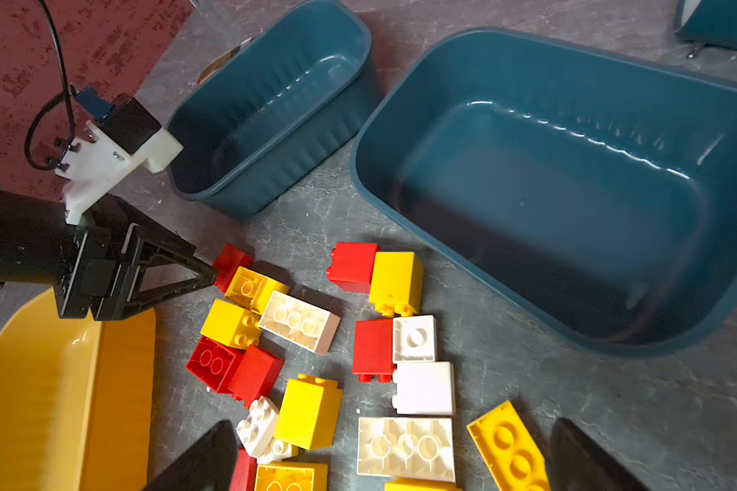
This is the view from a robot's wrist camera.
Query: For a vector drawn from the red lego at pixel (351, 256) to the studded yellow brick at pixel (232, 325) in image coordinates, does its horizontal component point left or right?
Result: left
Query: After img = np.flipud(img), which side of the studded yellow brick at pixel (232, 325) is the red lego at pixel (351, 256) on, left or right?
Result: right
